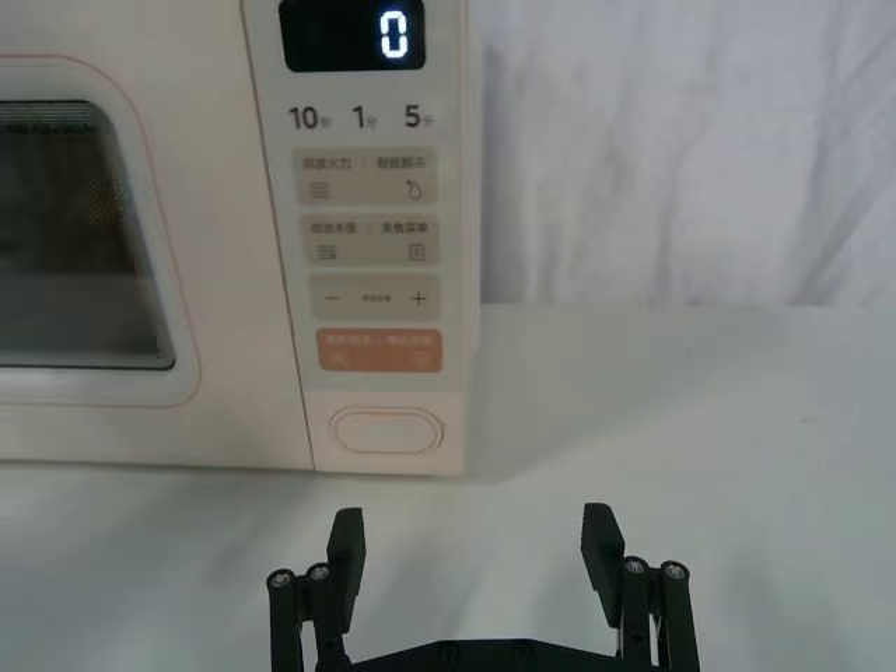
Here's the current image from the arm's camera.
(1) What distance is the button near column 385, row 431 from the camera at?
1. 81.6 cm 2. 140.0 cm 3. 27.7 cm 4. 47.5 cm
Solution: 3
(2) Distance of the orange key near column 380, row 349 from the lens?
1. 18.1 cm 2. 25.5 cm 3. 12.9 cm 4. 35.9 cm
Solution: 2
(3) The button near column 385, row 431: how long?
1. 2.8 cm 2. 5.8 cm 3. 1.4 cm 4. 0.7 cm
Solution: 2
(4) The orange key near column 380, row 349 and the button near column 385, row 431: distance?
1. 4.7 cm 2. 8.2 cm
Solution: 1
